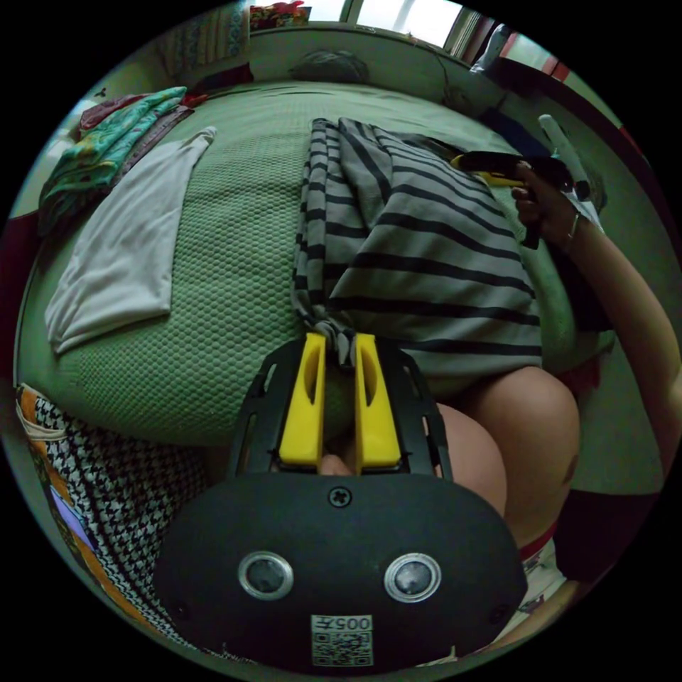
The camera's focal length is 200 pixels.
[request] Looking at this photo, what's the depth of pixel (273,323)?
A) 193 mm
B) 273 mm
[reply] A
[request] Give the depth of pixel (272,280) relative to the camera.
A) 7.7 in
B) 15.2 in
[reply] A
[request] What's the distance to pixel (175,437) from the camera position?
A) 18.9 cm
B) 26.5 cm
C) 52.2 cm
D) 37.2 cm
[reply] A
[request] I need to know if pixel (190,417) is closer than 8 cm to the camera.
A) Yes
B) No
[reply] B
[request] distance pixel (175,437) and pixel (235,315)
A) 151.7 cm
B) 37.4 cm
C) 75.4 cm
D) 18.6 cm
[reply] D
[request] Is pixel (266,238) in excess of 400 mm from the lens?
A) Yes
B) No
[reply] B
